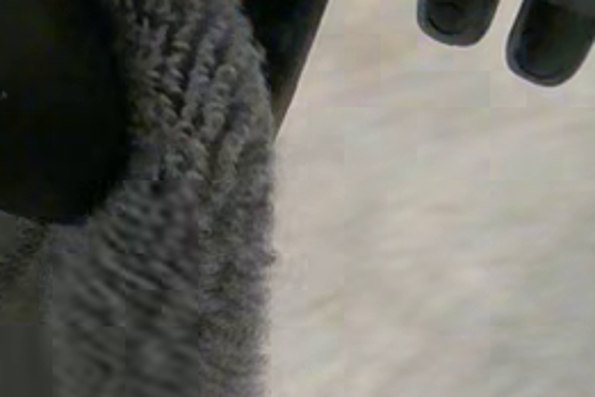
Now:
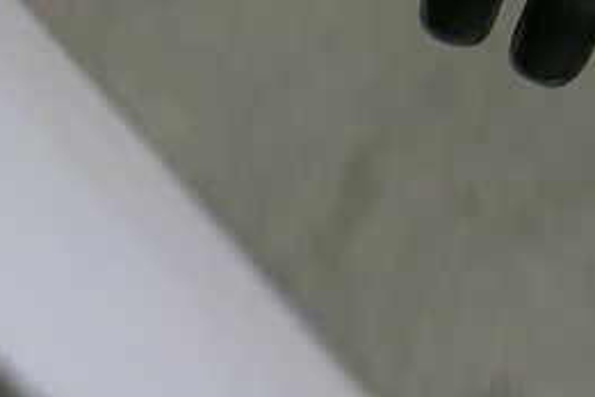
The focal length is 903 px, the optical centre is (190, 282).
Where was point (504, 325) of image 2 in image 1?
out of view
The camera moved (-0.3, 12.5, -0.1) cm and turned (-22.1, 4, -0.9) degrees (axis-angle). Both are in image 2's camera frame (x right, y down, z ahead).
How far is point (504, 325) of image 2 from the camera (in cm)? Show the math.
In image 1: out of view, so can't triangulate
Depth ≈ 64.2 cm
